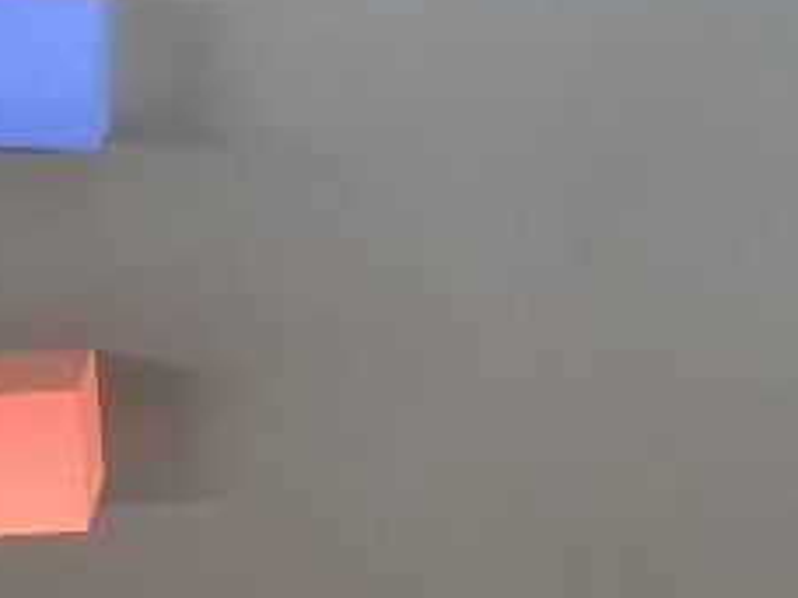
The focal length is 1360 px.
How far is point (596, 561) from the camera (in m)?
0.614
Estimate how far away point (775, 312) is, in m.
0.593
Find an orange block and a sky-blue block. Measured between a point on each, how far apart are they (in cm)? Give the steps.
Orange block: at (19, 463), depth ~ 54.1 cm
Sky-blue block: at (19, 50), depth ~ 51.1 cm
Gap in the image plane ~ 16.2 cm
Depth gap = 54.1 - 51.1 = 3.0 cm
Total distance = sqrt(gap in the image plane**2 + depth gap**2) = sqrt(16.2**2 + 3.0**2) = 16.5 cm
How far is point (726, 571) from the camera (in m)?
0.615
